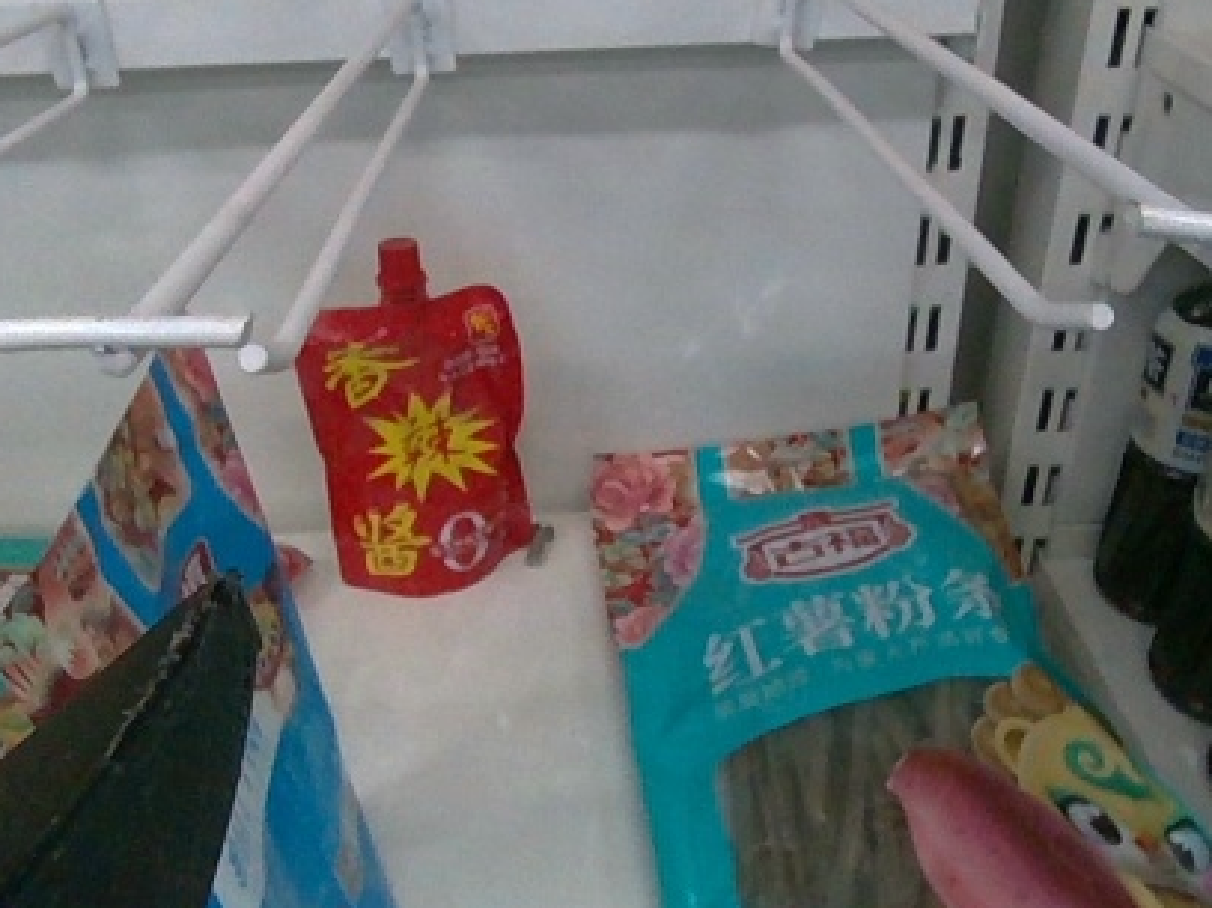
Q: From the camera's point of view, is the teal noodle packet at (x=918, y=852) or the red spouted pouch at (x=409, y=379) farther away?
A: The red spouted pouch.
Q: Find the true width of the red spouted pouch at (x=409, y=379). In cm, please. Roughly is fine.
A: 9 centimetres.
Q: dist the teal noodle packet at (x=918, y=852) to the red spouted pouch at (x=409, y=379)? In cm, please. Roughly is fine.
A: 28 centimetres.
